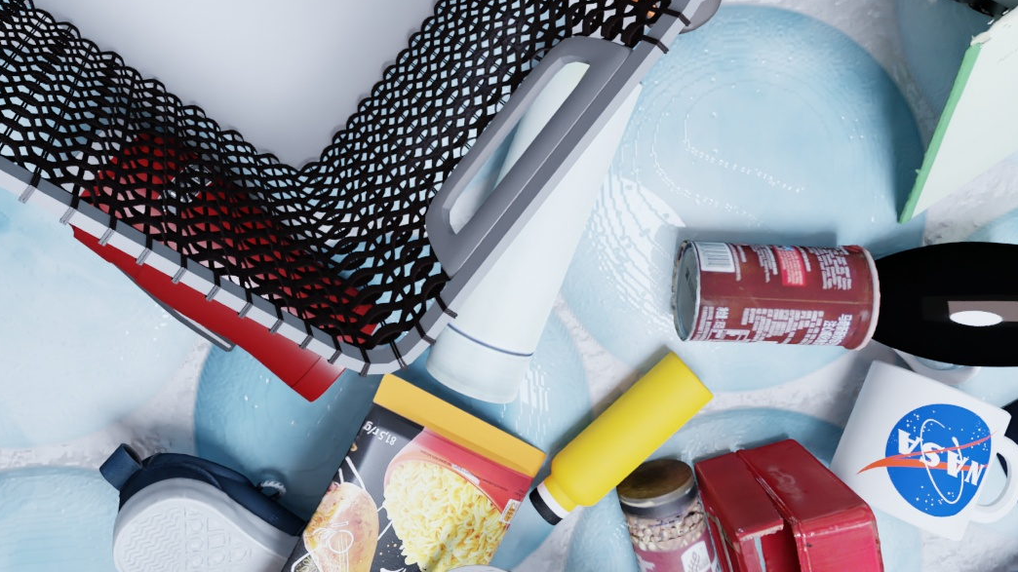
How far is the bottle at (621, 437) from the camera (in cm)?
62.5
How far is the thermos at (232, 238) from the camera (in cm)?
57.2
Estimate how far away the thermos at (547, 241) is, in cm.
58.6
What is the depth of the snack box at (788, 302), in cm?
60.4
